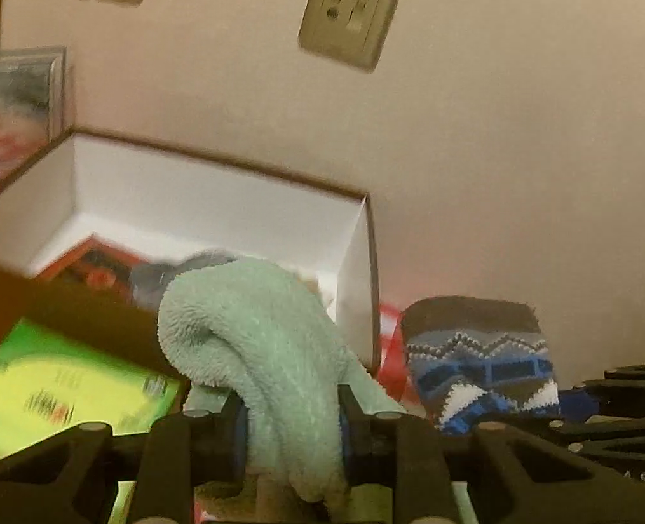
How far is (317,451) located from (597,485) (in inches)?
2.55

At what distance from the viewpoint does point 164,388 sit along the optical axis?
0.918ft

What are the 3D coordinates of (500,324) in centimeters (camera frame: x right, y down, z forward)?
(10.3, 3.5, 25.9)

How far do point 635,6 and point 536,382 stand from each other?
36.0cm

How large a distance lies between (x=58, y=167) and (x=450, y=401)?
17.74 inches

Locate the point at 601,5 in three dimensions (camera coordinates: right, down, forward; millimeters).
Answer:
(260, -237, 334)

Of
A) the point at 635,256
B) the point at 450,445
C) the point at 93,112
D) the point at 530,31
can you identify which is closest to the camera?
the point at 450,445

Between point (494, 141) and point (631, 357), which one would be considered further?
point (631, 357)

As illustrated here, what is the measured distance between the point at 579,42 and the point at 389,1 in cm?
18.5

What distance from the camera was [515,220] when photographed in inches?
18.12

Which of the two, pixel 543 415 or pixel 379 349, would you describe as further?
pixel 379 349

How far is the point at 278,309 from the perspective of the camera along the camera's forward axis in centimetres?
12.7

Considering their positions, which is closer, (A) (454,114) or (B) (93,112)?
(A) (454,114)

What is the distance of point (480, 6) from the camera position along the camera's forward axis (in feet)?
1.236

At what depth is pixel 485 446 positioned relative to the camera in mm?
85

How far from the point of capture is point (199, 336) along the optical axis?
12.5cm

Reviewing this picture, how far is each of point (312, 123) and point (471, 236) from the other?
20.6 cm

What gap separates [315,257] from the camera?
54.2cm

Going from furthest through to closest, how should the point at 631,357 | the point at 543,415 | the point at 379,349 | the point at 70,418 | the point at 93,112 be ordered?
1. the point at 93,112
2. the point at 631,357
3. the point at 379,349
4. the point at 70,418
5. the point at 543,415

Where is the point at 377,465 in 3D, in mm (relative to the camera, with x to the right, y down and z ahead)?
(12, 42, 93)

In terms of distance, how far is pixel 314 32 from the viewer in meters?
0.439

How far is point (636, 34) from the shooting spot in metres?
0.333

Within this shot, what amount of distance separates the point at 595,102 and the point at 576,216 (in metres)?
0.119
